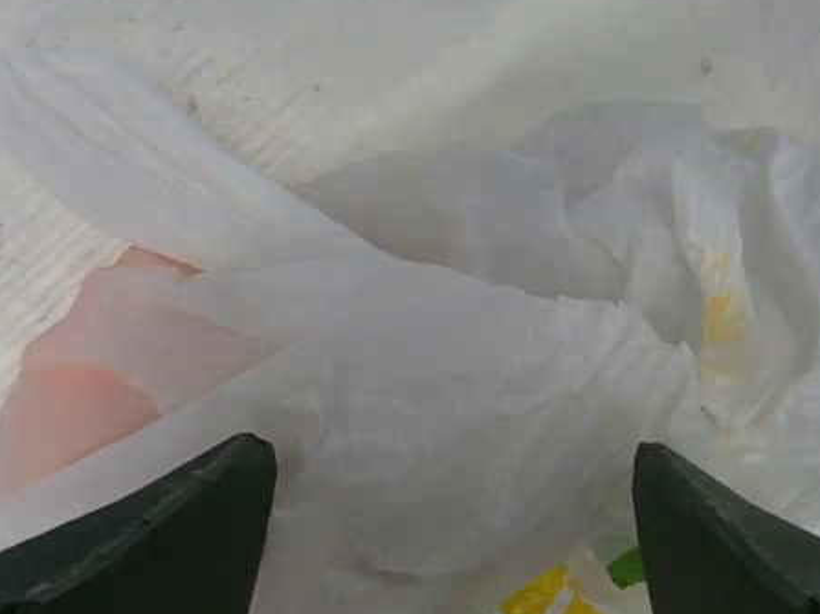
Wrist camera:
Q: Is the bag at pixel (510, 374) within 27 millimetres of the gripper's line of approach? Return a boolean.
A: True
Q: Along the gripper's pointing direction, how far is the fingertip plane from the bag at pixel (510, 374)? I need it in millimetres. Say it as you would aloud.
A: Twelve millimetres.
